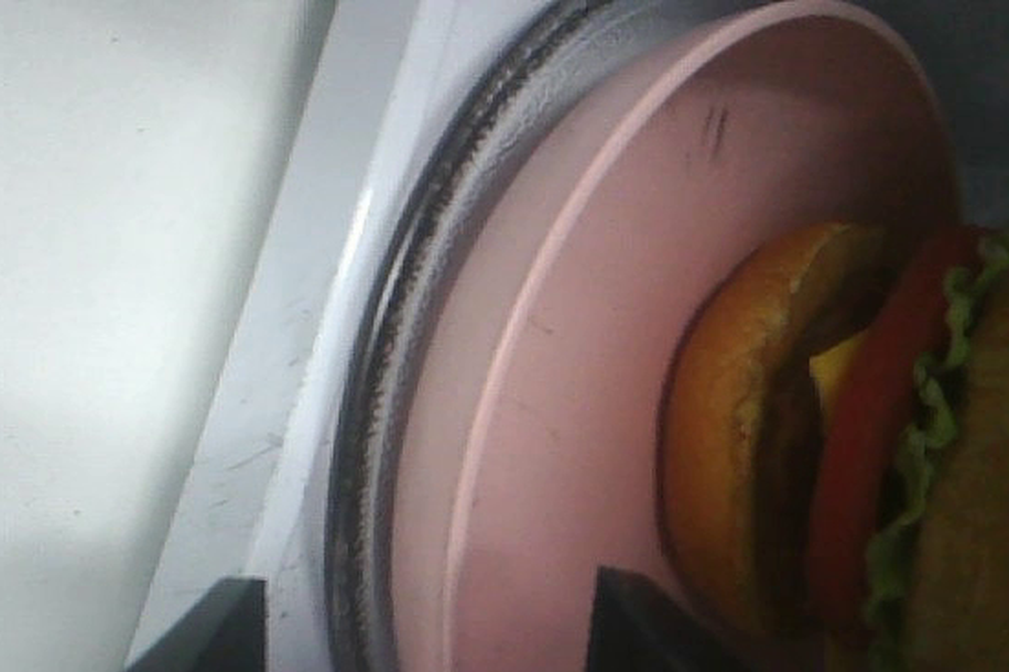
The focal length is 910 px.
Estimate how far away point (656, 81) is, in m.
0.145
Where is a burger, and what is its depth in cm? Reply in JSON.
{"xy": [837, 429], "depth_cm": 18.6}
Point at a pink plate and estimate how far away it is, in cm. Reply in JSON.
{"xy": [784, 118], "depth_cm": 20.7}
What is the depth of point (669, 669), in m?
0.091
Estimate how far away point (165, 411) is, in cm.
19.5
